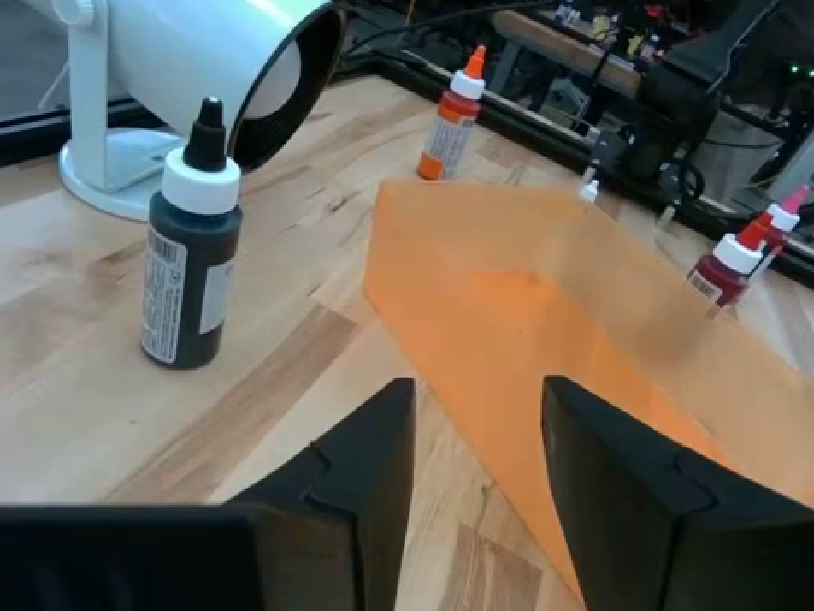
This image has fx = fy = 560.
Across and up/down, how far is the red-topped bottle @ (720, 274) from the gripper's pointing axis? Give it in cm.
18.6 centimetres to the right, then 5.2 centimetres down
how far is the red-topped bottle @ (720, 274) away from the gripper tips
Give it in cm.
around 33.0 centimetres
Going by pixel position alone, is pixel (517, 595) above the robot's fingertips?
no
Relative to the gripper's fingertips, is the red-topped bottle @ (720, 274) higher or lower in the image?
higher
